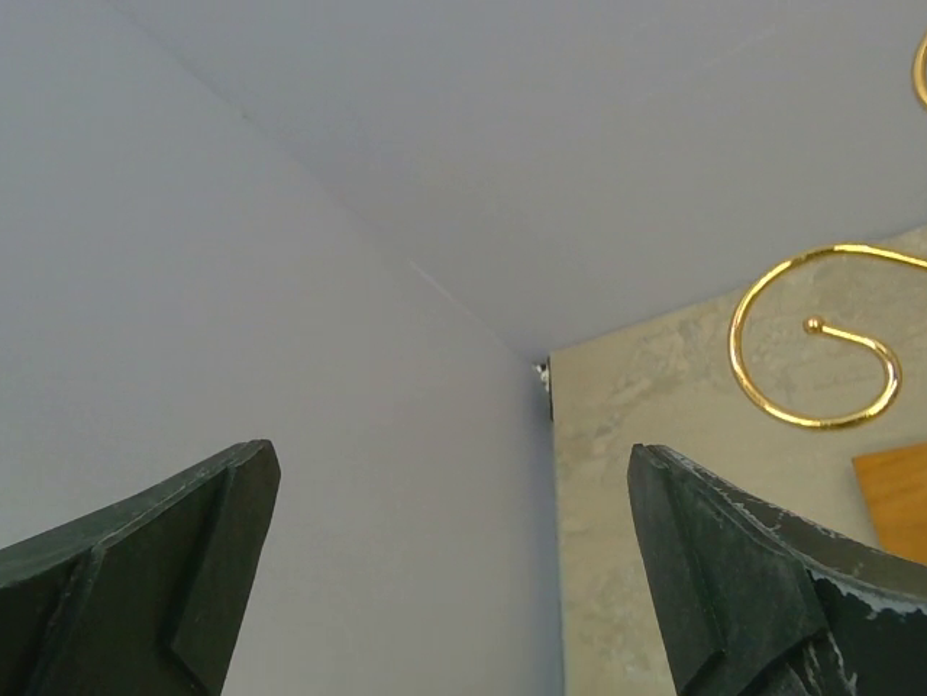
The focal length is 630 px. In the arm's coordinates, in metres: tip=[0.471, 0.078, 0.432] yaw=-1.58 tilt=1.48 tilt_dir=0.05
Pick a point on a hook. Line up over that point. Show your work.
Hook: at (894, 387)
Going straight down, the gripper lands at: (815, 679)
Gap right in the image ~ 0.112 m
Gap up in the image ~ 0.183 m
Image right, in the arm's axes = (cos(yaw), sin(yaw)) = (cos(-1.58), sin(-1.58)) = (-0.009, -1.000)
Image up, in the arm's axes = (-sin(yaw), cos(yaw)) = (1.000, -0.009)
Move = gap right * image right + gap up * image up = 0.112 * (-0.009, -1.000) + 0.183 * (1.000, -0.009) = (0.182, -0.114) m
Target = tip + move = (0.471, 0.078) + (0.182, -0.114) = (0.653, -0.036) m
Length of the move = sqrt(0.182**2 + (-0.114)**2) = 0.215 m
Lined up to begin with (within 0.02 m)? 0.215 >= 0.02, so no
